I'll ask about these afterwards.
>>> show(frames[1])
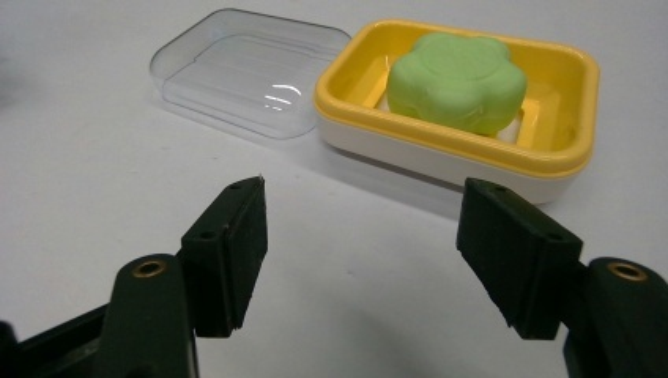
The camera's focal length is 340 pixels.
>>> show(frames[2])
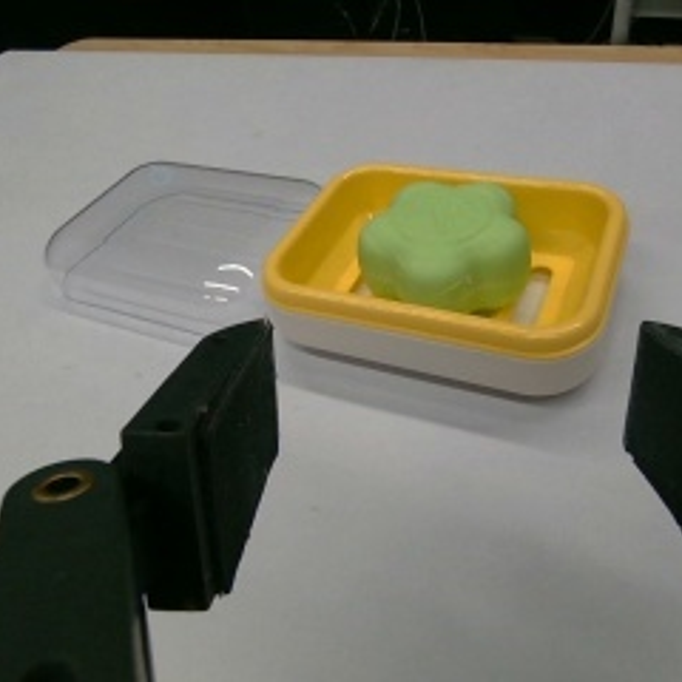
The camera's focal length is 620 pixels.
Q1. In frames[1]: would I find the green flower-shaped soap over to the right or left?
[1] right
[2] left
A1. [1] right

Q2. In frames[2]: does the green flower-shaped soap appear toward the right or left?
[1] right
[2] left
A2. [1] right

